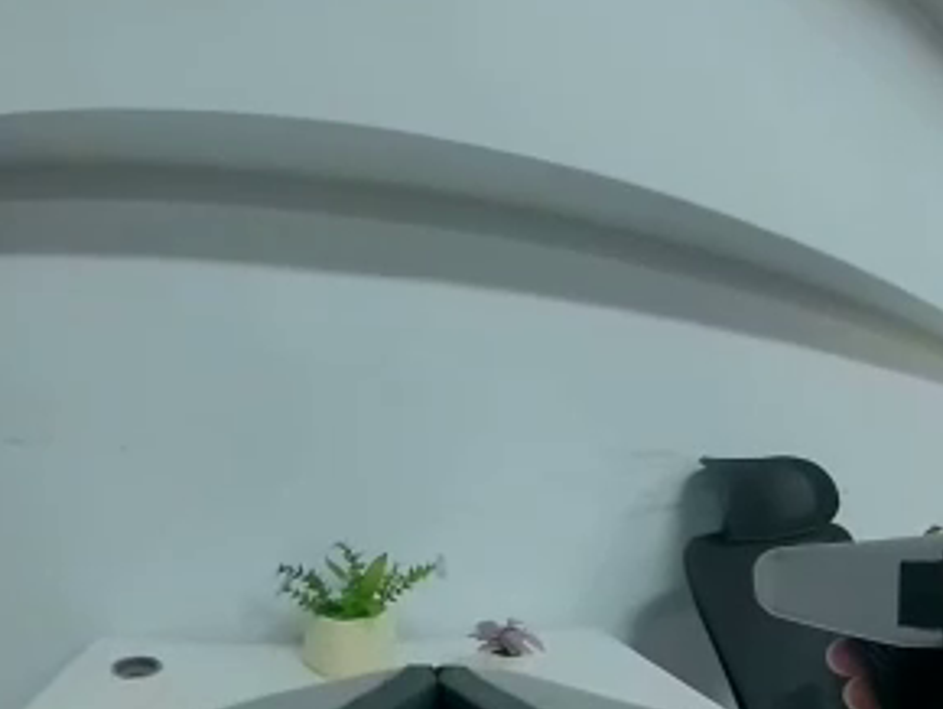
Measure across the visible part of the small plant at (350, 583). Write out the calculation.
Physical span ≈ 17.5 cm
Edge pixels: (277, 569), (401, 594)
Span in pixels = √((401 − 277)² + (594 − 569)²) = 126 px
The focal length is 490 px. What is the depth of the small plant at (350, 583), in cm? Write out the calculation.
Distance from the camera = focal length × physical span ÷ span in pixels = 490 × 17.5 ÷ 126 = 68.1 cm
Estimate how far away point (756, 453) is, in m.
0.957
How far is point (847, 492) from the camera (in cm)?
105.7
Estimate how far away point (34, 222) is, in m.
0.606
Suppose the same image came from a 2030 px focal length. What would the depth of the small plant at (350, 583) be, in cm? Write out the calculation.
Distance from the camera = focal length × physical span ÷ span in pixels = 2030 × 17.5 ÷ 126 = 281.9 cm
